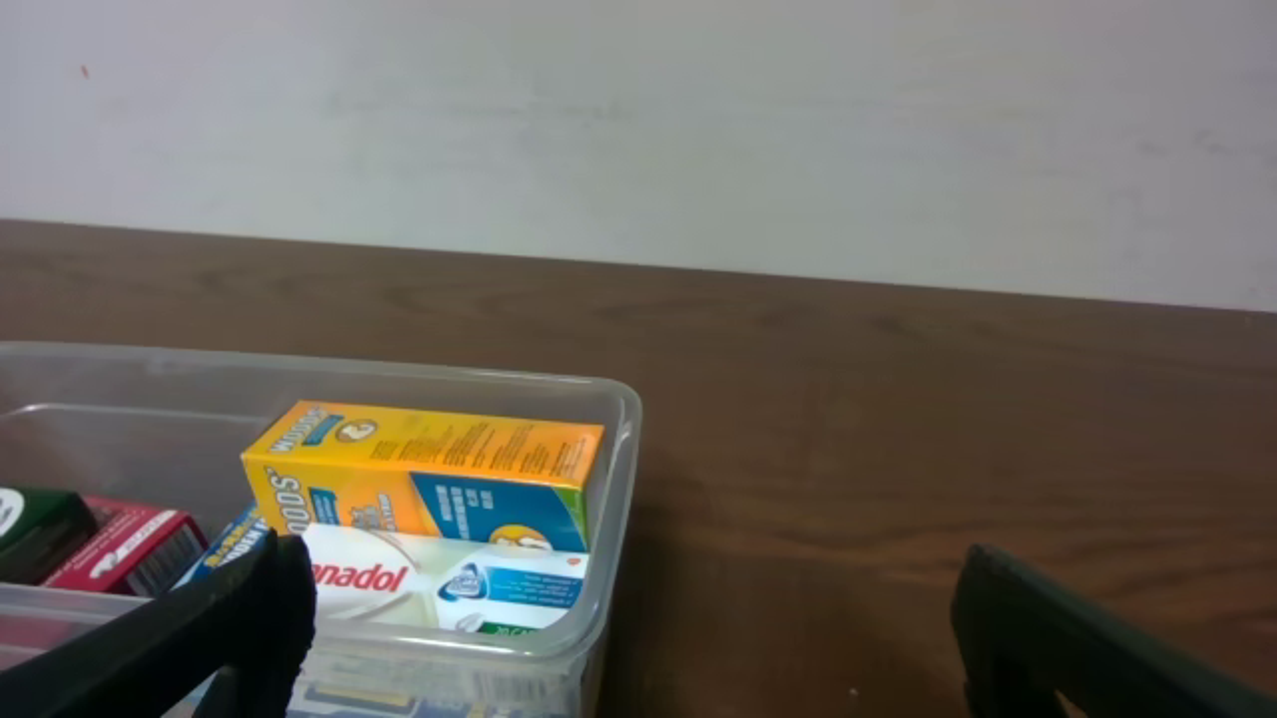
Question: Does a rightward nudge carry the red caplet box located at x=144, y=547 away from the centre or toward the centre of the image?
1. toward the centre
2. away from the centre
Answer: 1. toward the centre

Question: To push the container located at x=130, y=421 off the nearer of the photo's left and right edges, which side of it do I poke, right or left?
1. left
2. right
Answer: 2. right

